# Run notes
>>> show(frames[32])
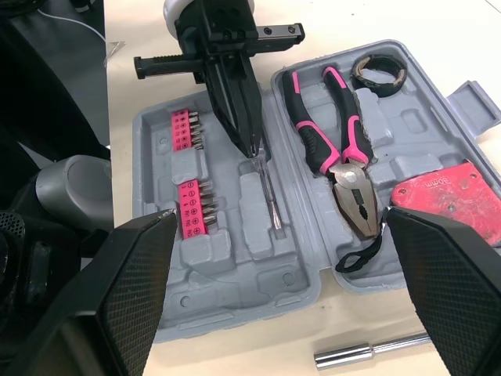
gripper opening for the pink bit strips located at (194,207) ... 0.6 inches
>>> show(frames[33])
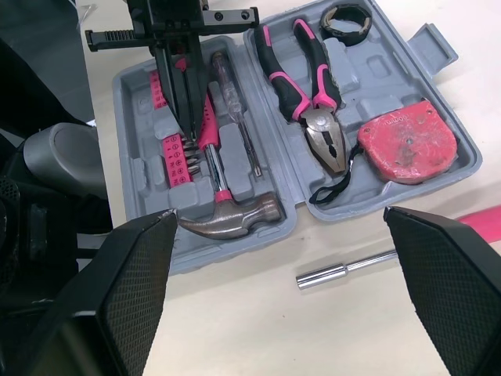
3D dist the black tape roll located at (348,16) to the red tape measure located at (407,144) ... 5.7 inches
